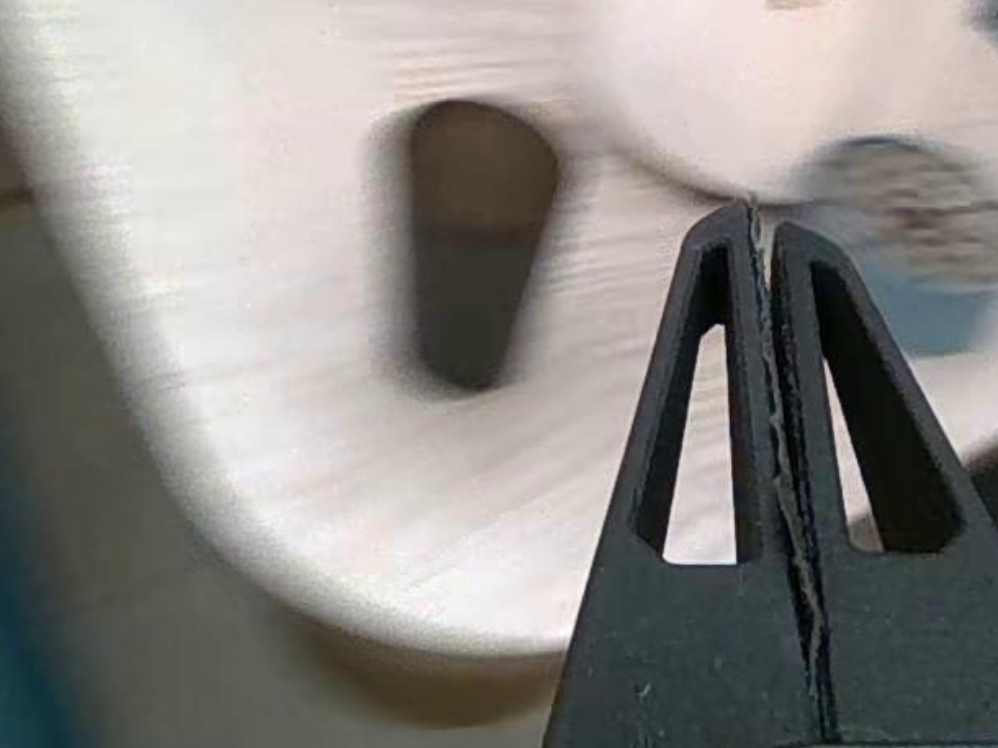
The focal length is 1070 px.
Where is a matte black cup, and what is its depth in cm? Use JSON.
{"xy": [485, 162], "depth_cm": 45.7}
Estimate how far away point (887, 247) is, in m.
0.55
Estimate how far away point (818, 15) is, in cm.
52.0
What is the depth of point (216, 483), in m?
0.42
